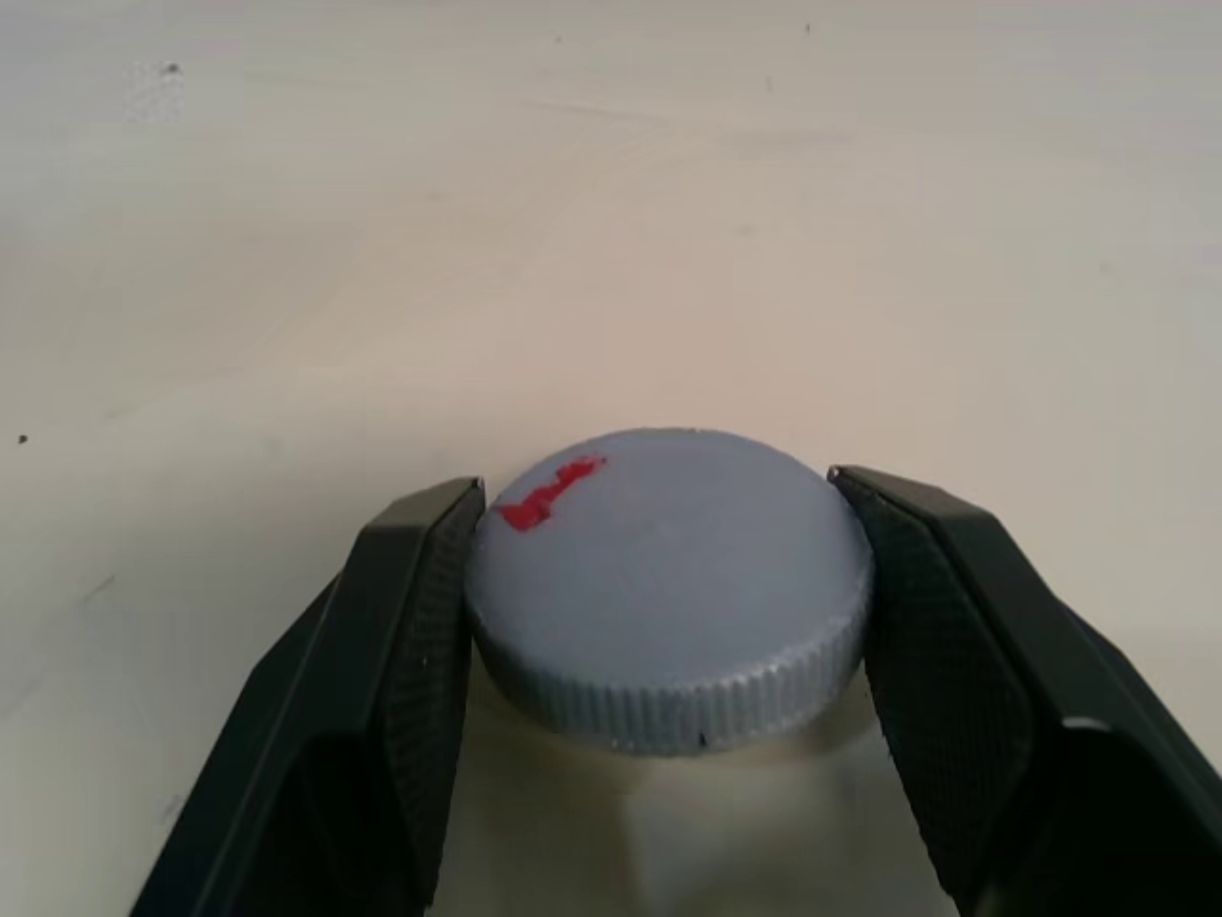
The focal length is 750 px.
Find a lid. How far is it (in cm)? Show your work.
Location: (667, 574)
Endpoints: (466, 592), (871, 592)
Size in pixels = 871 − 466 = 405 px
Real size ≈ 4.4 cm
Depth = focal length × real size ÷ size in pixels = 750 × 4.4 ÷ 405 = 8.1 cm
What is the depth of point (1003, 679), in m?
0.061
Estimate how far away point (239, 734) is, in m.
0.061
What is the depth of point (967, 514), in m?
0.074
